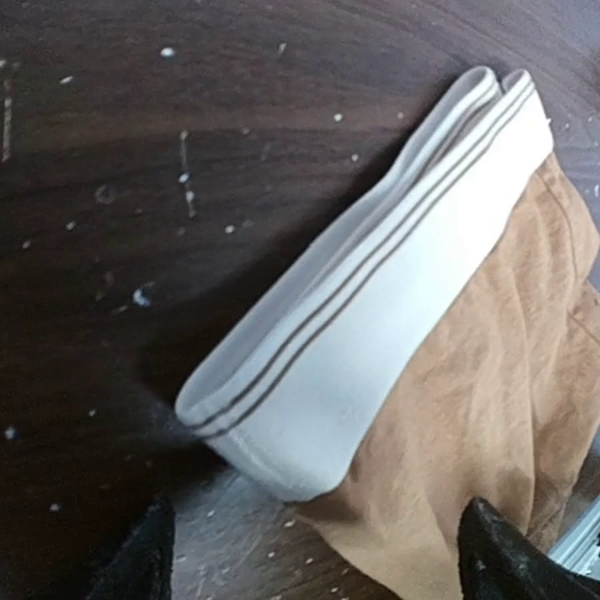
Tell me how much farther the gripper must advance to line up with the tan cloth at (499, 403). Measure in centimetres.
5.4 cm.
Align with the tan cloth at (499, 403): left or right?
Right.
